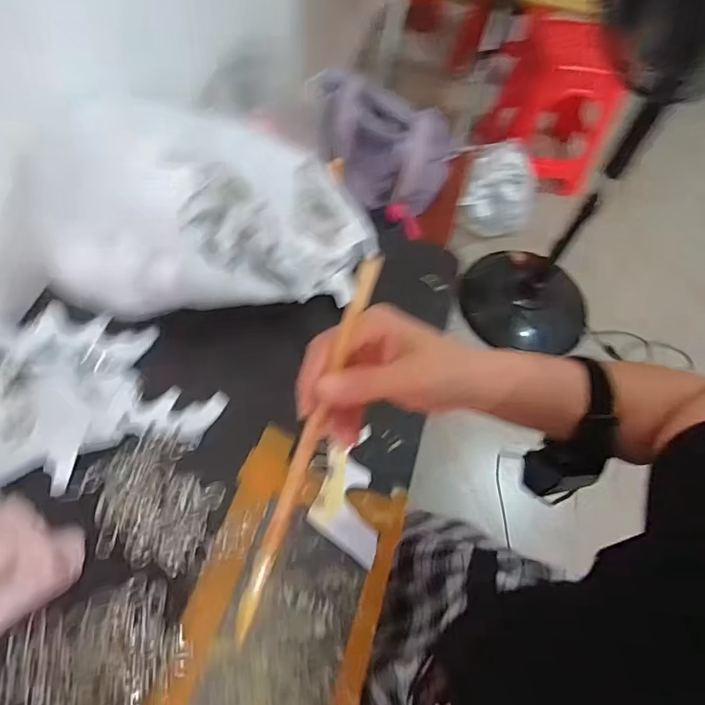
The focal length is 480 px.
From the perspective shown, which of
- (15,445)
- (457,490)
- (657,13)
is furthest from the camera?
(457,490)

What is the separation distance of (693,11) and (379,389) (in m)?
1.05

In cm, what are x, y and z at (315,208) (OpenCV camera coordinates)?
(-5.5, -21.5, 69.9)

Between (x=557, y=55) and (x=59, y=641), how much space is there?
191.7cm

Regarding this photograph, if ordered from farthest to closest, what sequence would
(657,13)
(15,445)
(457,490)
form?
(457,490) → (657,13) → (15,445)

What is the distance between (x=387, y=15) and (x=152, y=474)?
1717 mm

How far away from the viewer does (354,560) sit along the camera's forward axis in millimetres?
564

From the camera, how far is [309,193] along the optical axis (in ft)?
2.26

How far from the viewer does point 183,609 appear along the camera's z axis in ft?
1.75

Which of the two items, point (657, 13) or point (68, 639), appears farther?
point (657, 13)

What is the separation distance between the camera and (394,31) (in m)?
1.65

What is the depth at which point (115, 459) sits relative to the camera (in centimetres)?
59.2

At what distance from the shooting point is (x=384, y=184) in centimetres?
95.7

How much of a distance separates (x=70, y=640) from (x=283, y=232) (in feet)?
1.80

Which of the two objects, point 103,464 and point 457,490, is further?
point 457,490

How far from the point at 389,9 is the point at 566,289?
1.13 meters

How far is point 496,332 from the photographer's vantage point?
1696 millimetres

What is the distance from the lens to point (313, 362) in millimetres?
283

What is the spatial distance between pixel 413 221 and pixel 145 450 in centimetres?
66.2

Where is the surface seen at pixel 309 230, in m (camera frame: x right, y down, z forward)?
(-0.064, -0.182, 0.702)

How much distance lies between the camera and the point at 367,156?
0.95 meters

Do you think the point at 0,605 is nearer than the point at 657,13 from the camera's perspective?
Yes

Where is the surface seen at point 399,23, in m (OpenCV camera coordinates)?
(0.165, -1.146, 1.623)
